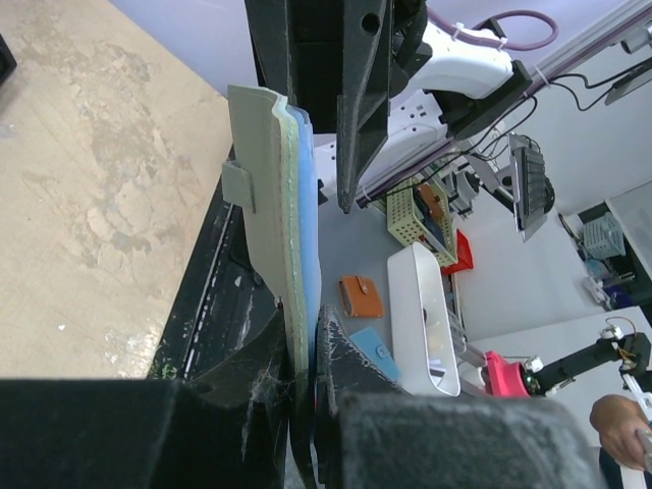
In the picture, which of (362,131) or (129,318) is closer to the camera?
(362,131)

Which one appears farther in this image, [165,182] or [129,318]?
[165,182]

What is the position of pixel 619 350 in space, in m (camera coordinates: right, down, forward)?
(0.634, 0.226, 0.860)

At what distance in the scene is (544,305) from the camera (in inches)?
104.28

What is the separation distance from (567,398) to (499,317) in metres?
0.849

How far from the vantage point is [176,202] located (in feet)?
1.848

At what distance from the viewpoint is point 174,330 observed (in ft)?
1.560

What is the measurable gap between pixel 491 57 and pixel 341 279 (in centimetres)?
43.4

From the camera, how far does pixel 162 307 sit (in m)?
0.477

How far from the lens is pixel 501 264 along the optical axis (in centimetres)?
306.2

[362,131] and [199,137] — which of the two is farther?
[199,137]

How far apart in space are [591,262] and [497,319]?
0.750 metres

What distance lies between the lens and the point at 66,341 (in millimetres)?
385

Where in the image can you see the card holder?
(268, 205)

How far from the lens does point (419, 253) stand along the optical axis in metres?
0.889

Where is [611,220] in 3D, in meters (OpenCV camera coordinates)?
(1.970, -0.192, 2.751)

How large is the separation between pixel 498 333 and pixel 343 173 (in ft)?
9.687

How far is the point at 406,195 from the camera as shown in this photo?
3.288 ft
